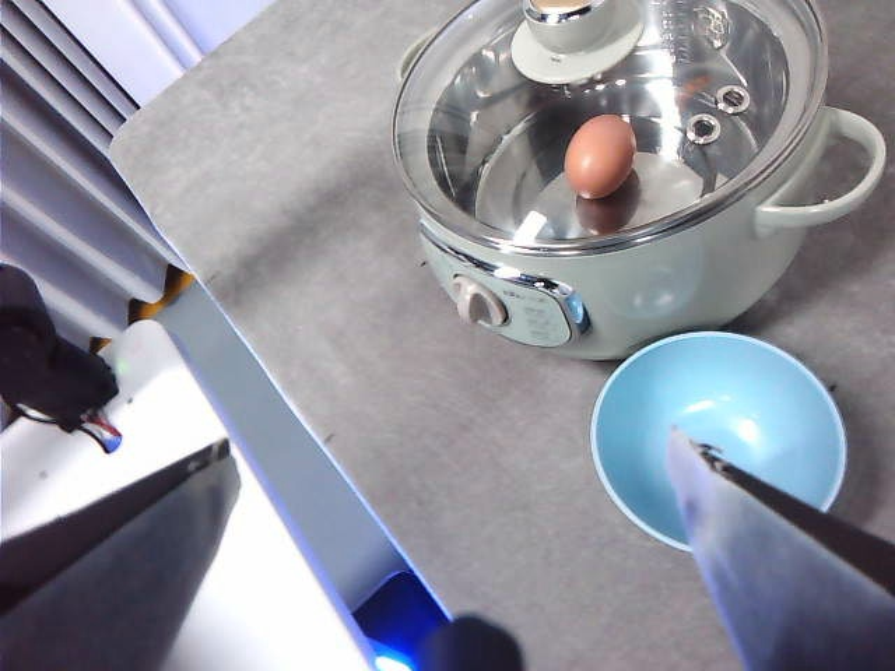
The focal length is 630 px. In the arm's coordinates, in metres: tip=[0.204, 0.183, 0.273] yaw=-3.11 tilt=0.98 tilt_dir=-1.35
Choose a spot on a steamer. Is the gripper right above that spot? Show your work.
Steamer: at (616, 210)
Going straight down, the gripper lands at: (581, 638)
Gap right in the picture ≈ 0.053 m
Gap up in the picture ≈ 0.251 m
Picture right, in the arm's axes = (cos(yaw), sin(yaw)) = (cos(-3.11), sin(-3.11)) = (-1.000, -0.032)
Picture up, in the arm's axes = (-sin(yaw), cos(yaw)) = (0.032, -1.000)
Move = gap right × picture right + gap up × picture up = 0.053 × (-1.000, -0.032) + 0.251 × (0.032, -1.000) = (-0.045, -0.253) m
New position = tip + move = (0.204, 0.183) + (-0.045, -0.253) = (0.159, -0.070) m
Length of the move = √((-0.045)² + (-0.253)²) = 0.257 m
Lined up (within 0.02 m)? 0.257 ≥ 0.02, so no
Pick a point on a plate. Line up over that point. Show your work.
Plate: at (718, 434)
Going straight down, the gripper lands at: (581, 638)
Gap right in the picture ≈ 0.090 m
Gap up in the picture ≈ 0.104 m
Picture right, in the arm's axes = (cos(yaw), sin(yaw)) = (cos(-3.11), sin(-3.11)) = (-1.000, -0.032)
Picture up, in the arm's axes = (-sin(yaw), cos(yaw)) = (0.032, -1.000)
Move = gap right × picture right + gap up × picture up = 0.090 × (-1.000, -0.032) + 0.104 × (0.032, -1.000) = (-0.087, -0.107) m
New position = tip + move = (0.204, 0.183) + (-0.087, -0.107) = (0.117, 0.076) m
Length of the move = √((-0.087)² + (-0.107)²) = 0.138 m
Lined up already (within 0.02 m)? 0.138 ≥ 0.02, so no
